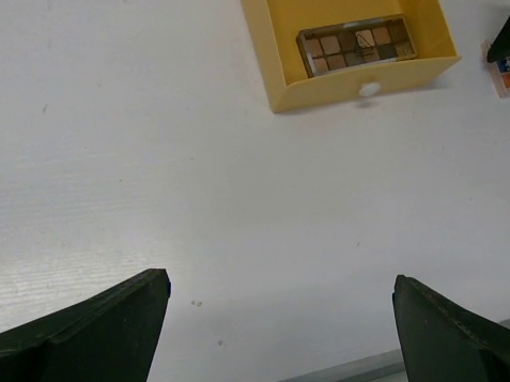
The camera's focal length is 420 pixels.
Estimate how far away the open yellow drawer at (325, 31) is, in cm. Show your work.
Actual span ≈ 19.2 cm
Edge pixels: (253, 45), (442, 9)
Apparent span = √((442 - 253)² + (45 - 9)²) = 192 px
Distance = focal length × actual span / apparent span = 420 × 19.2 / 192 = 42.0 cm
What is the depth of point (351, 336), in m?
0.400
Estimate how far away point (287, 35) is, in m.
0.427
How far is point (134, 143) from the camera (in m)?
0.371
